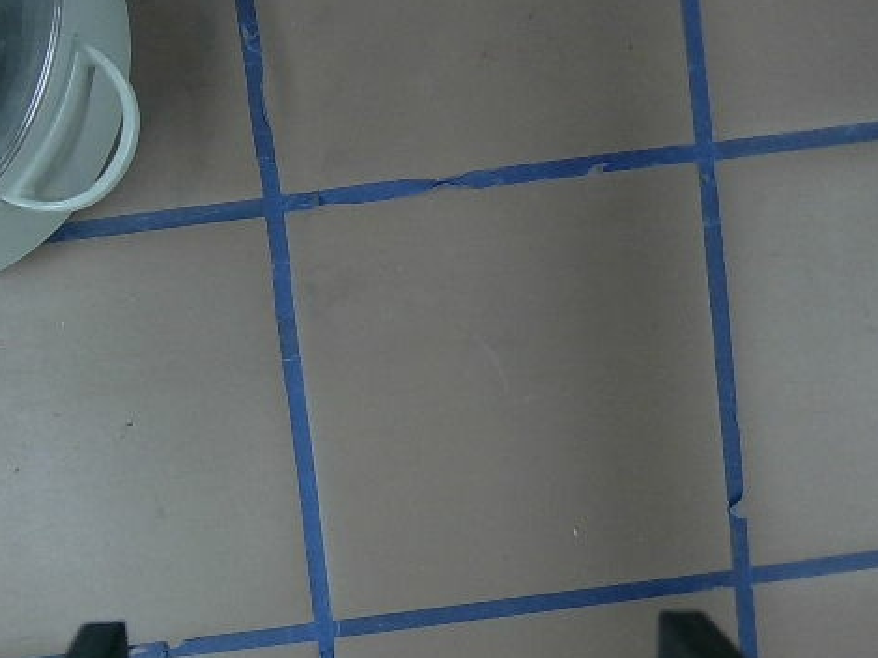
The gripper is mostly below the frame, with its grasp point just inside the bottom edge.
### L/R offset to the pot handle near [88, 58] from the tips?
Left: 0.107 m.

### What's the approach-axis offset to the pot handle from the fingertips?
0.202 m.

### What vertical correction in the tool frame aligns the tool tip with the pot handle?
Up: 0.146 m.

